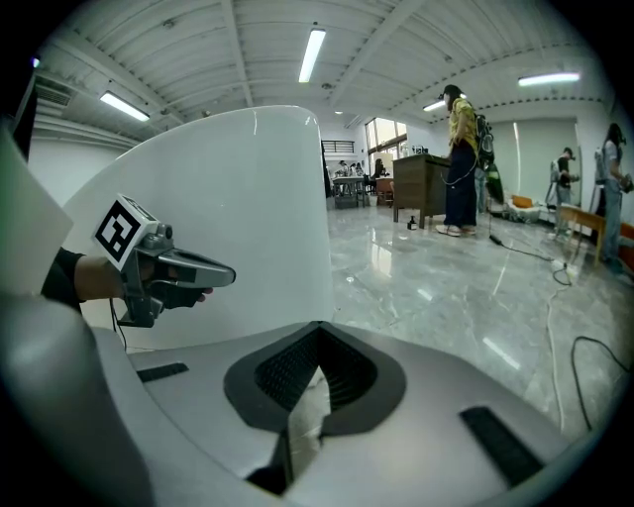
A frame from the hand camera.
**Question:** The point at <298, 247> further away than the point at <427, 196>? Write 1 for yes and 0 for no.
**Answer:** 0

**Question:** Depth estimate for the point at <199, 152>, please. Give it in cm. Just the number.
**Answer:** 20.8

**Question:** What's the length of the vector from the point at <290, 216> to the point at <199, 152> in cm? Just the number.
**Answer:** 22.8

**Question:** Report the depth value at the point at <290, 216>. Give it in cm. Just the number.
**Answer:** 30.2

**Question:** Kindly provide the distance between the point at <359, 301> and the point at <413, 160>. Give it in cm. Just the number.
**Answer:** 149.9

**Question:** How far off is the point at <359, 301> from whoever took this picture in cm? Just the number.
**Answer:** 52.0

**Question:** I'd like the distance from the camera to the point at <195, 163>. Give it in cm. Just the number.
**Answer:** 21.4

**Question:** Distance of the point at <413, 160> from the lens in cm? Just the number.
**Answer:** 119.1

